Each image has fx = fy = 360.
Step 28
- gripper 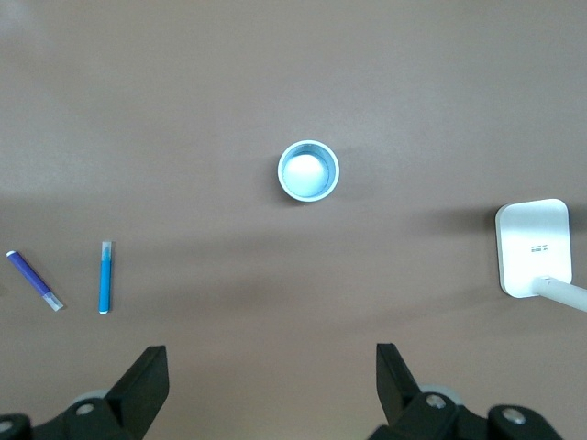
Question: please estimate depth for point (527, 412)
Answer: around 95mm

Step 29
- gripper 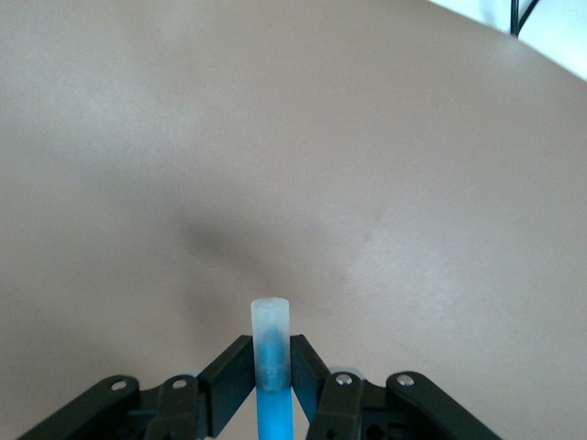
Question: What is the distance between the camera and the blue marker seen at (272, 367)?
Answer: around 140mm

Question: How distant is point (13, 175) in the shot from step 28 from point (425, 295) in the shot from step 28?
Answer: around 758mm

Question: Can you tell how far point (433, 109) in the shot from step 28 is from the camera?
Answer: around 602mm

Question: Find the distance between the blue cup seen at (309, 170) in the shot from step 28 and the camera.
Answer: around 601mm

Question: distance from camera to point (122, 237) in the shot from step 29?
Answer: around 347mm

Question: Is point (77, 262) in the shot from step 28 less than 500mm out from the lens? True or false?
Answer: false

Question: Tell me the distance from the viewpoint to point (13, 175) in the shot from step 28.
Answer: around 614mm

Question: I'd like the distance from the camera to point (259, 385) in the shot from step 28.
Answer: around 660mm

